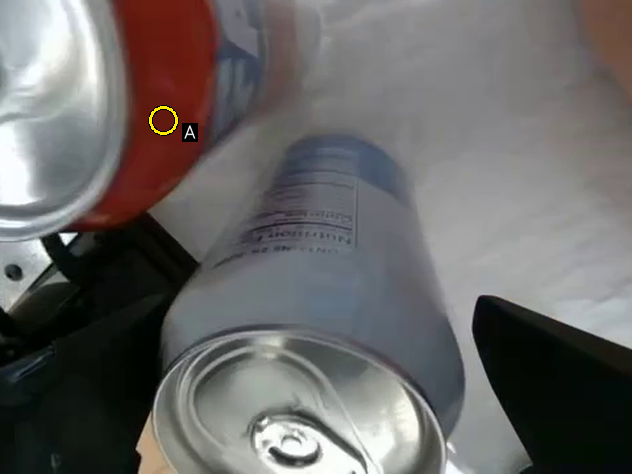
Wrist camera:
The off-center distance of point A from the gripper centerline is 3 cm left.
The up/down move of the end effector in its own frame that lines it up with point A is 5 cm up.
